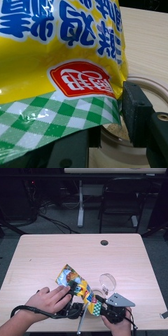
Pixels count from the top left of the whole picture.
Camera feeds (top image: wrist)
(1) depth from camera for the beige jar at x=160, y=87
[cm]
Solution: About 12.7 centimeters
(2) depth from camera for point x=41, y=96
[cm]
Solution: About 6.8 centimeters
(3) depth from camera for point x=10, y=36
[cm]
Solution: About 6.0 centimeters
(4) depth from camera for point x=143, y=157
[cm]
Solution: About 7.7 centimeters
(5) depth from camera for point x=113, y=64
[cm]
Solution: About 8.7 centimeters
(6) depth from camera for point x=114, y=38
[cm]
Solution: About 9.0 centimeters
